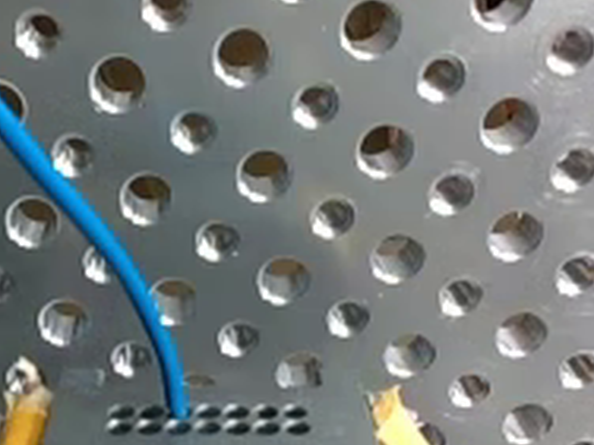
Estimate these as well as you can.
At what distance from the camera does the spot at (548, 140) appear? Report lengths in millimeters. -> 164 millimeters
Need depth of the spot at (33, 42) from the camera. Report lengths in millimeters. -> 149 millimeters
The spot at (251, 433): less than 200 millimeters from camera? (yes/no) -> Yes
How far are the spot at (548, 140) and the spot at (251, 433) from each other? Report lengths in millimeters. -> 80 millimeters
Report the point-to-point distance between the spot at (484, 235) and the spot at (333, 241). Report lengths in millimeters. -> 26 millimeters
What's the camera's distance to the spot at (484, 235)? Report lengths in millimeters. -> 169 millimeters
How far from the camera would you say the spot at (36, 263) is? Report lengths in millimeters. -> 161 millimeters
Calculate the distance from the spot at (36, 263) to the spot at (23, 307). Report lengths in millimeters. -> 9 millimeters
